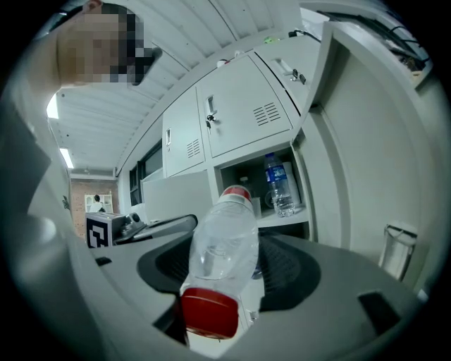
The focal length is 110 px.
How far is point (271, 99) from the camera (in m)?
0.263
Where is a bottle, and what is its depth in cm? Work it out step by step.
Position in the image: (276, 177)
Endpoints: (270, 187), (288, 182)
Span in the image = sqrt((288 - 270)^2 + (187 - 182)^2) = 19 px
Actual span: about 6.0 cm
Distance = focal length * actual span / span in the image = 110 * 6.0 / 19 = 34.7 cm
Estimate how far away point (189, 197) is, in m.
0.352
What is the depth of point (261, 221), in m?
0.331
